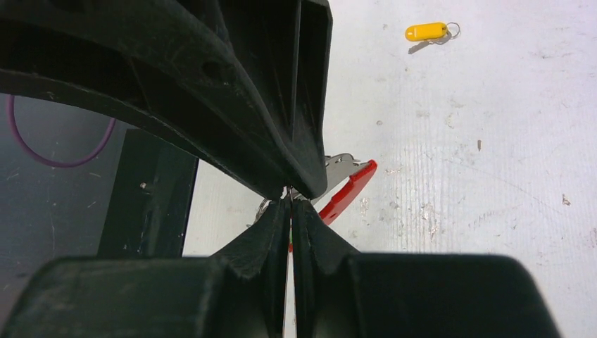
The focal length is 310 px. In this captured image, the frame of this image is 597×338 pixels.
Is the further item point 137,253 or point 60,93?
point 137,253

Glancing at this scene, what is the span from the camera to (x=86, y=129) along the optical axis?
498mm

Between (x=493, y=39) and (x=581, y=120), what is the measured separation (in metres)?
0.127

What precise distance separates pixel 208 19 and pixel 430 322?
2.73 inches

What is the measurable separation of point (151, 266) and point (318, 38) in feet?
0.364

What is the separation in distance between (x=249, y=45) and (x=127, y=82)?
0.131 ft

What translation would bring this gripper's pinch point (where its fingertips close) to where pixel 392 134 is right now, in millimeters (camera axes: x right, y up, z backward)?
(116, 59, -210)

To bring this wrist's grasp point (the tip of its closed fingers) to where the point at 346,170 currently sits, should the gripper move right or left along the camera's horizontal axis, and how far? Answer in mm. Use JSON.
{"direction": "right", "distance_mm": 34}

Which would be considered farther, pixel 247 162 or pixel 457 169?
pixel 457 169

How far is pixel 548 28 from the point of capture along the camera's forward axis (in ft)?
1.124

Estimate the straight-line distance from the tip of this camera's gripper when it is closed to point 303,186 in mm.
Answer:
26

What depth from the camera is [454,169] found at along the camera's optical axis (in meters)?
0.331

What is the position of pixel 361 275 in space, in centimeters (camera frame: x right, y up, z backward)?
(0.8, -1.2, -3.5)

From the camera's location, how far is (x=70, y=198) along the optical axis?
1.528ft

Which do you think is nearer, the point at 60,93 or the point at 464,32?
the point at 60,93

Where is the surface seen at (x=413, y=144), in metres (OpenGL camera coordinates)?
(0.134, 0.027, -0.349)

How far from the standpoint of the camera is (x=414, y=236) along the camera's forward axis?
324 mm

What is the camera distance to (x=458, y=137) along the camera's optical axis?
1.109 ft

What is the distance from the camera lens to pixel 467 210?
1.039 ft

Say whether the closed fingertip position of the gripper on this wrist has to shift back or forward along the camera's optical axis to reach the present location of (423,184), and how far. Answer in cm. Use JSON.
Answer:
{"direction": "forward", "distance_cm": 18.5}

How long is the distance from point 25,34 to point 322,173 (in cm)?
10.5

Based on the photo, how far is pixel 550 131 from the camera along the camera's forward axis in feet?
1.032

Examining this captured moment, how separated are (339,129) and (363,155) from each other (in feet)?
0.148

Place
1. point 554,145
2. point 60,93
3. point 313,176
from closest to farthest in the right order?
point 60,93, point 313,176, point 554,145

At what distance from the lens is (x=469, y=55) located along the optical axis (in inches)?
14.14

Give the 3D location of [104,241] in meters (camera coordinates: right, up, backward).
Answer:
(-0.271, -0.102, -0.427)

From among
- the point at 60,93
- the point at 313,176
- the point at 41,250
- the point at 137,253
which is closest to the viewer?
the point at 60,93
